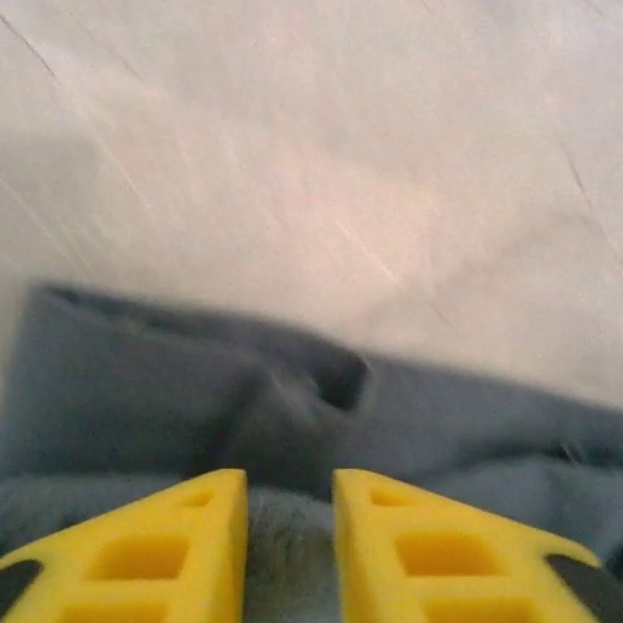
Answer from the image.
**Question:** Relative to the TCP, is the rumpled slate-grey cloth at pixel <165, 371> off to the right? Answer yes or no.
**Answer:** no

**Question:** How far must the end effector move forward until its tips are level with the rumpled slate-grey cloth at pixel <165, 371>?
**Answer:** 1.3 in

